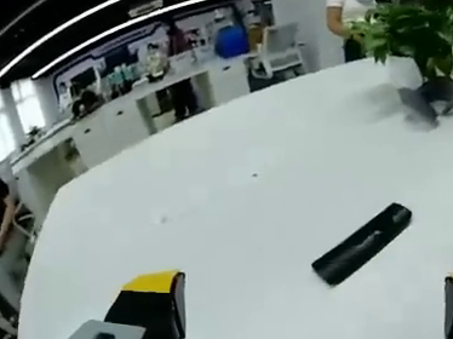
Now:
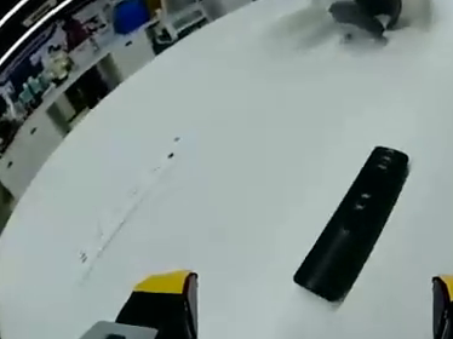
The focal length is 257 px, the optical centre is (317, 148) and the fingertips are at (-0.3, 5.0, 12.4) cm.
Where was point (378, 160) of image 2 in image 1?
[392, 212]
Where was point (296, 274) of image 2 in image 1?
[314, 262]
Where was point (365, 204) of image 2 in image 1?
[375, 236]
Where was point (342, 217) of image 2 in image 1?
[358, 238]
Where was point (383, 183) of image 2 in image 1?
[389, 226]
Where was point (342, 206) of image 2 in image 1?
[358, 232]
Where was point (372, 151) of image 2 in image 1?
[391, 205]
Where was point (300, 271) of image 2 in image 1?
[318, 261]
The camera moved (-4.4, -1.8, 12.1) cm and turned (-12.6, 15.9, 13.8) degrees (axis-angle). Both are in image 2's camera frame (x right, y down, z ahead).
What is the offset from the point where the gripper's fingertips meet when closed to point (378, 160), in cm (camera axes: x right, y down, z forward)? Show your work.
Same point in image 1: (392, 212)
Lens distortion: too large to triangulate
Depth by eye: about 24.1 cm
Right of the camera = (x - centre x) * depth / focal length = (378 - 317) * 24.1 / 257 = 5.7 cm
Down from the camera = (y - centre y) * depth / focal length = (160 - 148) * 24.1 / 257 = 1.1 cm
Offset = (right, down, depth) - fingertips = (5.7, 1.1, 24.1) - (-0.3, 5.0, 12.4) = (6.0, -3.9, 11.7) cm
Between the fingers? no
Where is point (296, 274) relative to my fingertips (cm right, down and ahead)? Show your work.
Same point in image 1: (314, 262)
Lens distortion: noticeable, but triangulation still works here
With the camera's turn undone = (314, 262) rotated by (12.6, -15.9, -13.8) degrees = (264, 208)
Parallax in y = 208 - 274 = -66 px
Pixels from centre = 208 - 148 = 60 px
Depth = (focal length * move down - pixels from centre * move ahead) / parallax = (257 * (-1.8) - 60 * 12.1) / (-66) = (-462.6 - 726) / (-66) = -1188.6 / (-66) = 18.0 cm
Right of the camera: about -1.6 cm
Down from the camera: about 9.7 cm
Offset = (right, down, depth) - fingertips = (-1.6, 9.7, 18.0) - (-0.3, 5.0, 12.4) = (-1.3, 4.7, 5.6) cm
Between the fingers? no
